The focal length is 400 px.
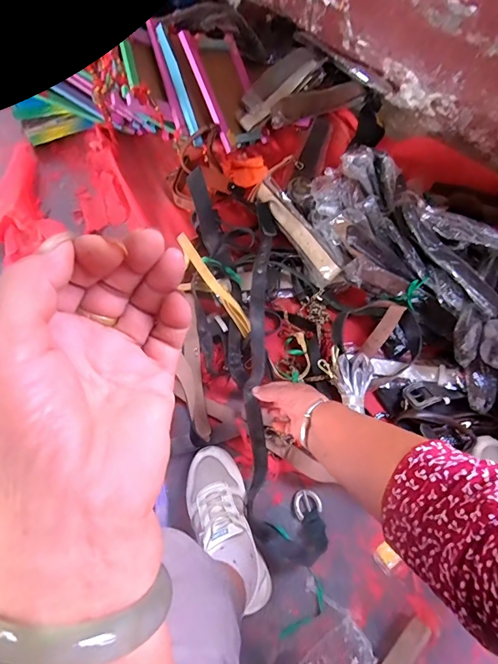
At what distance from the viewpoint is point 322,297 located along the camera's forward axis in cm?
76.4

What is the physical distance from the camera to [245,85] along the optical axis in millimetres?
861

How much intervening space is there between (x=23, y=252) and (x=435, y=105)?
37.36 inches

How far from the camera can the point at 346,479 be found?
0.41 meters

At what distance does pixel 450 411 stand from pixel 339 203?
41.7cm

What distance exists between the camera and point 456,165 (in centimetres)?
90.8

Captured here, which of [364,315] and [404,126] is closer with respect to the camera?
[364,315]

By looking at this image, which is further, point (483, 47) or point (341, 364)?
point (483, 47)

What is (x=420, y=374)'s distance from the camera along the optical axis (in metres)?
0.73

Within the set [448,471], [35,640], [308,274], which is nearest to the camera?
[35,640]

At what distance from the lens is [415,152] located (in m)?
0.90

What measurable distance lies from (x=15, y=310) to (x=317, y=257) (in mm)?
659

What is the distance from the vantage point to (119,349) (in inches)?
7.06

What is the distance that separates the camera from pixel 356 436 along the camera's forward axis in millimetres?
406

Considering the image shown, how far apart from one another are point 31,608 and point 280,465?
0.59m

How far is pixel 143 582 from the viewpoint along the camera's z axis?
14.3 centimetres

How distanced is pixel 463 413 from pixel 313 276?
0.36 metres

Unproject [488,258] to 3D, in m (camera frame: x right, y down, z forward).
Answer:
(0.450, -0.138, 0.748)

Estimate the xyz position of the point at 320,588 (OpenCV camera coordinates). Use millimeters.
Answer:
(111, 400, 621)

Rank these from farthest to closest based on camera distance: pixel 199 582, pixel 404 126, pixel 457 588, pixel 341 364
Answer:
1. pixel 404 126
2. pixel 341 364
3. pixel 199 582
4. pixel 457 588

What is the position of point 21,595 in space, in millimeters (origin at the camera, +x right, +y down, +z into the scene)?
(-67, 78, 118)

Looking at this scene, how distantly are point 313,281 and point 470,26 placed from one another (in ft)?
1.88

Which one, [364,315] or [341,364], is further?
[364,315]
